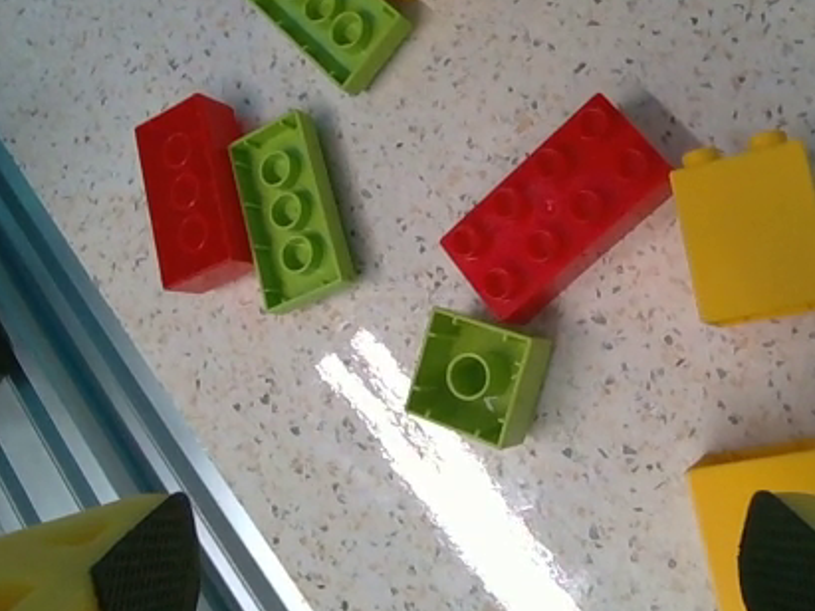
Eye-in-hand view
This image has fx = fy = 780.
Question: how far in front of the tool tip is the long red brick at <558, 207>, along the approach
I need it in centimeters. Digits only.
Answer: 13.0

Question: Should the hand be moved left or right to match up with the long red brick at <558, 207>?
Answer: right

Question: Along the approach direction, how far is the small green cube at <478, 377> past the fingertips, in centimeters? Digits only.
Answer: 11.4

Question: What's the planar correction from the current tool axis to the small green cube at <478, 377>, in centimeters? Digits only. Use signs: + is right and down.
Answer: +0.4, +6.0

